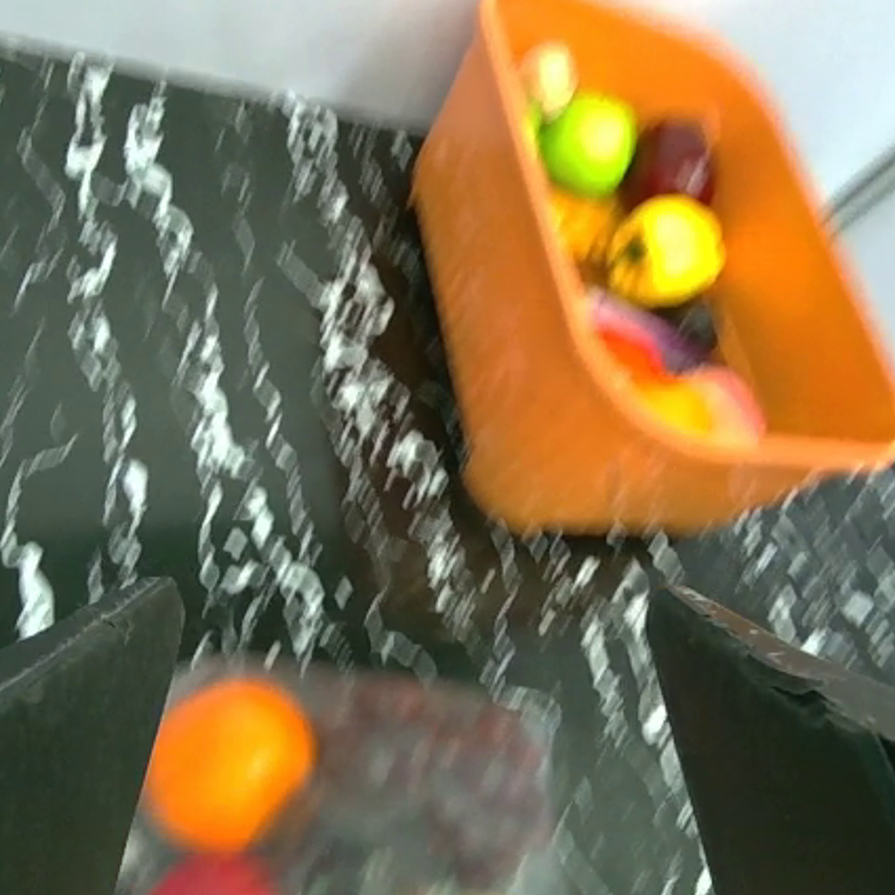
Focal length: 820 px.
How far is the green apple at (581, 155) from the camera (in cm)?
61.7
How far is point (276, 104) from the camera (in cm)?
64.3
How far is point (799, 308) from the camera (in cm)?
61.5
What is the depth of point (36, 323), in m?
0.476
